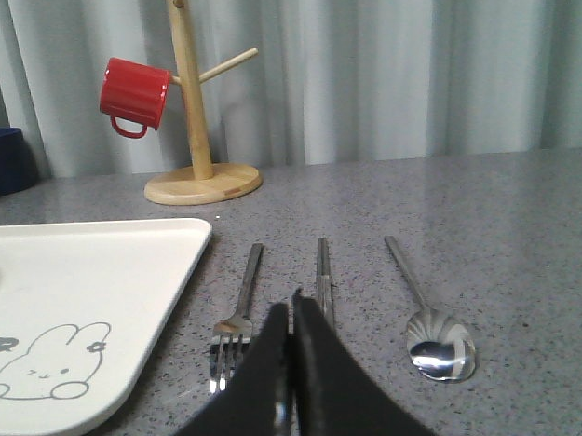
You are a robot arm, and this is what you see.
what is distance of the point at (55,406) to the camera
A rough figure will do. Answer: Approx. 0.24 meters.
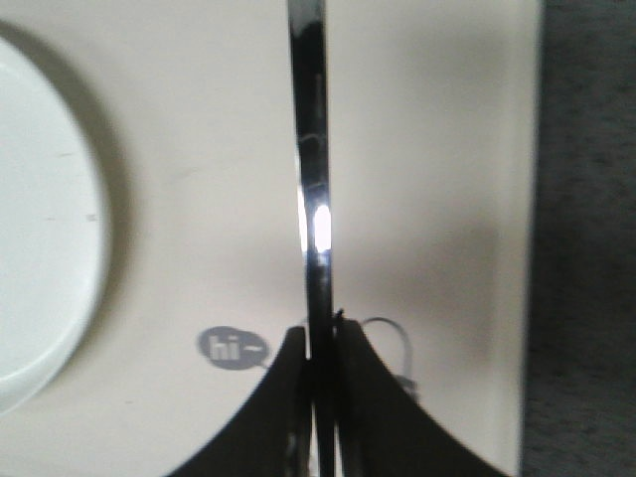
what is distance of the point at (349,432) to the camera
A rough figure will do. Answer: Approx. 0.08 meters.
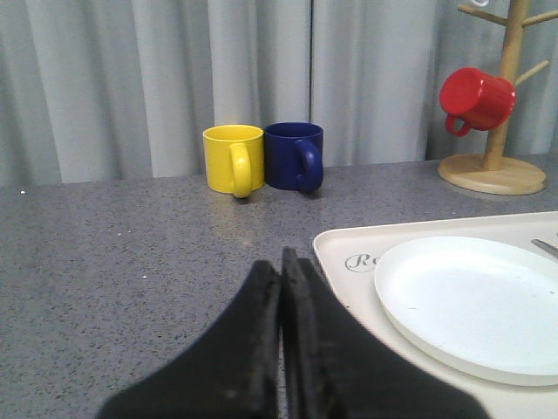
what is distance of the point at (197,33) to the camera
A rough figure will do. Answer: Approx. 0.64 meters.
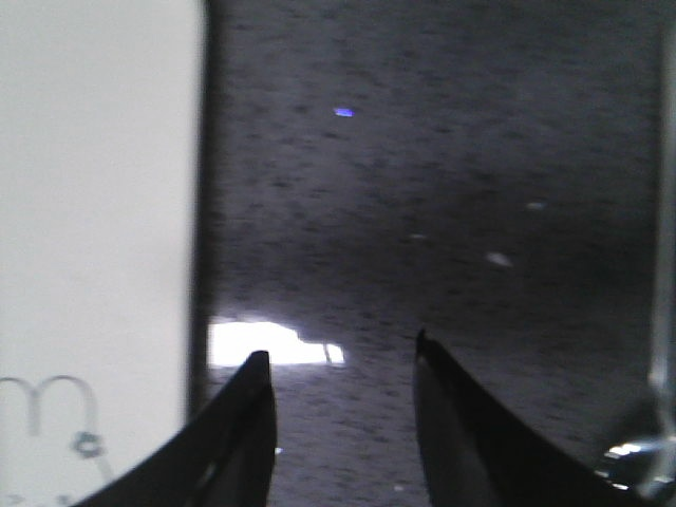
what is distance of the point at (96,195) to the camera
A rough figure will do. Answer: Approx. 0.19 meters.
